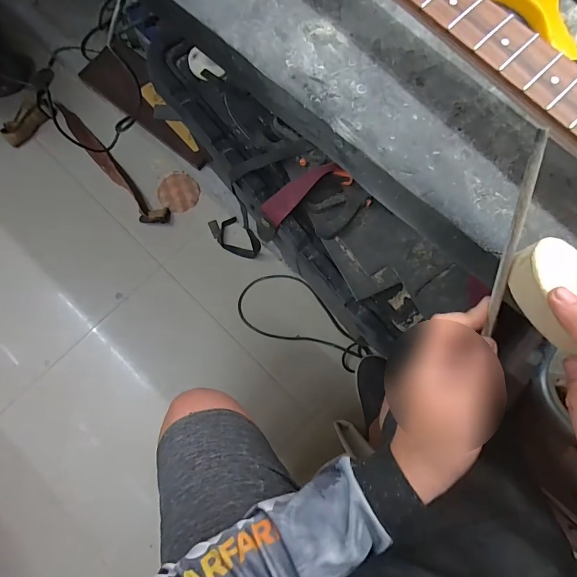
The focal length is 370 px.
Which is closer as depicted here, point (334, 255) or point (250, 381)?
point (334, 255)

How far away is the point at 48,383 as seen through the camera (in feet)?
3.459

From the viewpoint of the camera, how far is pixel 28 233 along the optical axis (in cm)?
123.9

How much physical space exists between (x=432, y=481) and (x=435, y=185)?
0.247 meters

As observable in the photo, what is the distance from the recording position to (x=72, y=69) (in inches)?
49.41

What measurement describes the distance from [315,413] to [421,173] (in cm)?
81.7

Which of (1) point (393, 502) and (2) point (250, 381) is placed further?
(2) point (250, 381)

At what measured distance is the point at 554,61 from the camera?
28.9 cm

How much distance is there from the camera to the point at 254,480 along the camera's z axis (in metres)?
0.471

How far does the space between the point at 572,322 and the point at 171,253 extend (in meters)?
1.019

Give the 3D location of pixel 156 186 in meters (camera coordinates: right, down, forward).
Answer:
(-0.407, -0.314, 1.149)

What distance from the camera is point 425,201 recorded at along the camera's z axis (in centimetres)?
32.1

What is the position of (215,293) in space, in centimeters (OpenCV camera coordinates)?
(-21.2, 1.5, 108.1)

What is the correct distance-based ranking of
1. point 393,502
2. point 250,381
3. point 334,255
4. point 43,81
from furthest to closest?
point 43,81, point 250,381, point 334,255, point 393,502

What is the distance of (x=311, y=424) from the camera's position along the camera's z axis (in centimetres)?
100.7

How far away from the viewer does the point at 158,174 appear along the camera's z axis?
115.4cm

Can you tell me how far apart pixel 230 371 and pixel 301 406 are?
22.5cm

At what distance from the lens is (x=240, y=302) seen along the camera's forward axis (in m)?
1.076

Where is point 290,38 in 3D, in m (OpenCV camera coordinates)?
(0.002, -0.238, 0.355)

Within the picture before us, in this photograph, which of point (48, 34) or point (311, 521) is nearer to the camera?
point (311, 521)

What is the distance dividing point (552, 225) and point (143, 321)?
3.495 feet

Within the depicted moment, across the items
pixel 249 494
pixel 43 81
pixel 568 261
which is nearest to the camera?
pixel 568 261

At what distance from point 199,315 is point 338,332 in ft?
1.333
